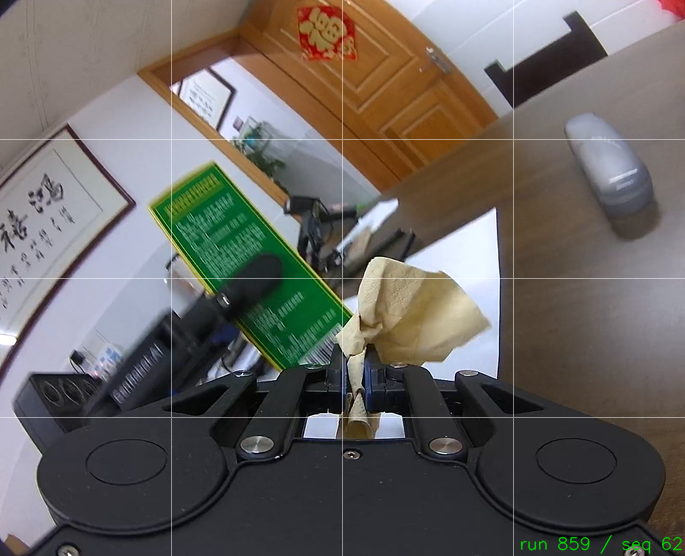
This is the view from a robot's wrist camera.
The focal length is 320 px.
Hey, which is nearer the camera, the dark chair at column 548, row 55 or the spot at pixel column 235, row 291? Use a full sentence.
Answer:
Of the dark chair at column 548, row 55 and the spot at pixel column 235, row 291, the one in front from the camera's view is the spot at pixel column 235, row 291.
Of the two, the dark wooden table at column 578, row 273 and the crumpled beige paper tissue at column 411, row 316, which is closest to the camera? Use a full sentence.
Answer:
Looking at the dark wooden table at column 578, row 273 and the crumpled beige paper tissue at column 411, row 316, the camera sits closer to the crumpled beige paper tissue.
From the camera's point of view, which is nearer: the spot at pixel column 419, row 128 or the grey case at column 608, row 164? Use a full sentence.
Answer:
The spot at pixel column 419, row 128 and the grey case at column 608, row 164 differ in depth, and the closer of them is the grey case at column 608, row 164.
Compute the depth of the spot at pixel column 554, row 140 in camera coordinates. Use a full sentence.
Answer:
From where the picture was taken, the spot at pixel column 554, row 140 is about 293mm away.
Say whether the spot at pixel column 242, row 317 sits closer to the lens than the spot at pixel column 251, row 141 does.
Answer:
yep
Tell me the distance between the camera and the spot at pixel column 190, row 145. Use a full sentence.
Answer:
Relative to the camera, the spot at pixel column 190, row 145 sits at a depth of 1296mm.
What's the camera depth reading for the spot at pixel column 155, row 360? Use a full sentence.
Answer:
The depth of the spot at pixel column 155, row 360 is 118mm.
